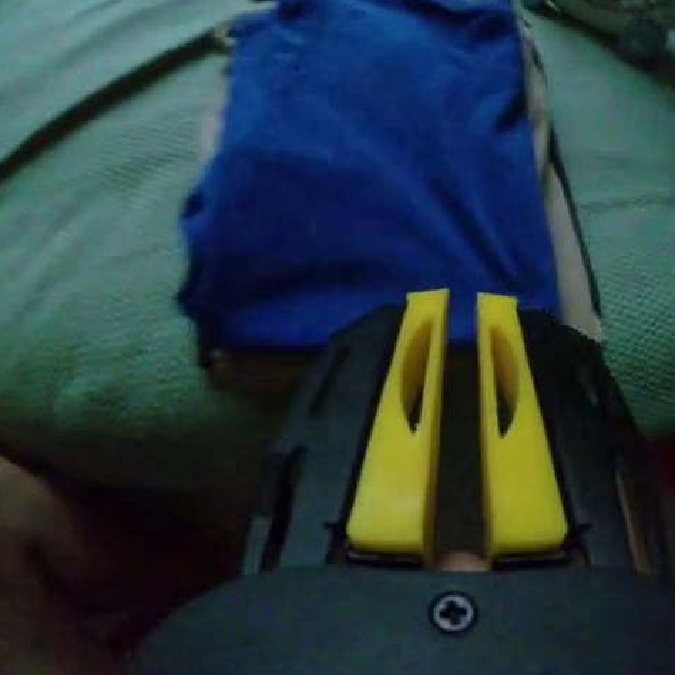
What depth would a depth sensor at the camera report for point 621,106?
1: 308 mm
2: 112 mm
3: 186 mm
4: 512 mm
-> 1: 308 mm
Estimate the distance from the camera to point 637,200.
1: 277 mm
2: 148 mm
-> 1: 277 mm
Find the distance between point 315,34 and the camera.
1: 2950 mm
2: 639 mm
3: 298 mm
4: 1373 mm
-> 3: 298 mm
From where this photo was taken, how far away is point 368,66?
1: 277 mm
2: 495 mm
-> 1: 277 mm
Which is nearer in depth, point 161,106 or point 584,140?
1: point 584,140
2: point 161,106
-> 1: point 584,140
